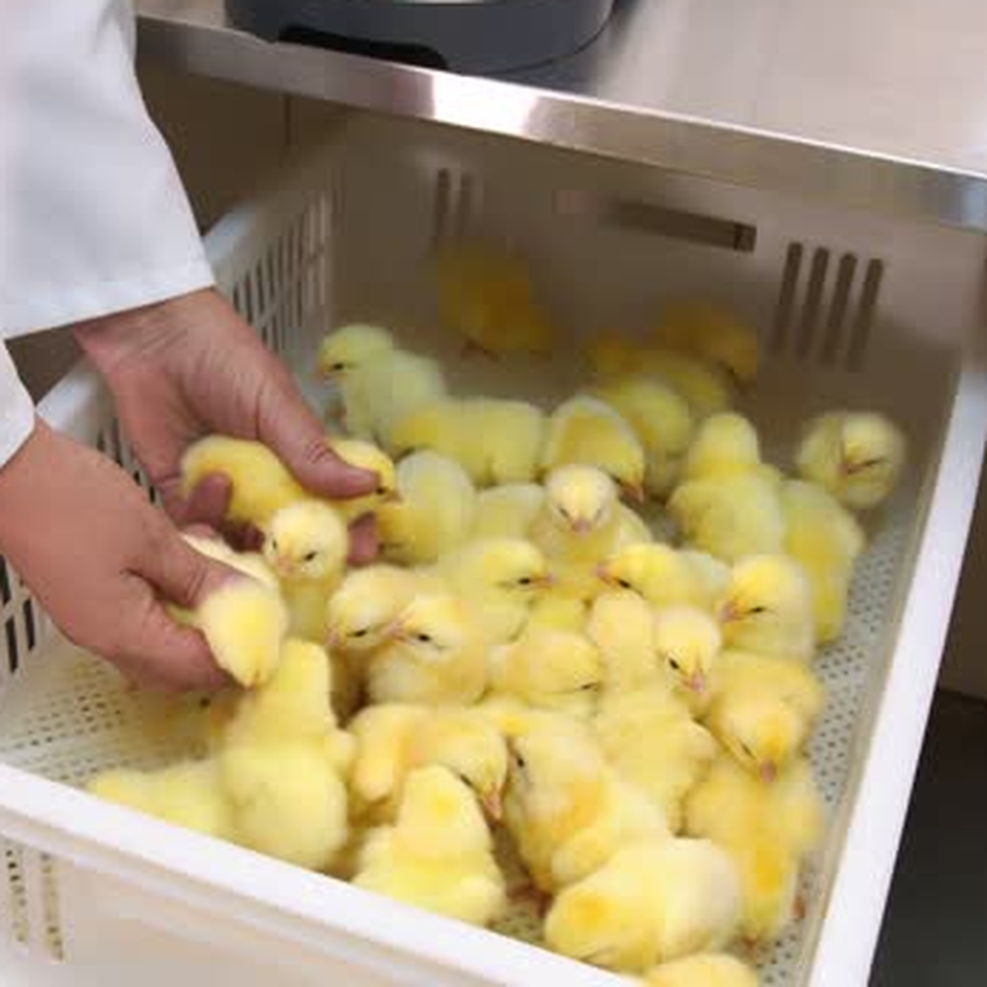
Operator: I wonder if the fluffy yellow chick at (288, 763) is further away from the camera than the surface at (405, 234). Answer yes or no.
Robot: no
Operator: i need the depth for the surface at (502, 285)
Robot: 1.43 m from the camera.
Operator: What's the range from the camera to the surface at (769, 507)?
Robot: About 1.29 m from the camera.
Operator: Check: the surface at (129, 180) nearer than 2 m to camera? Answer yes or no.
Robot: yes
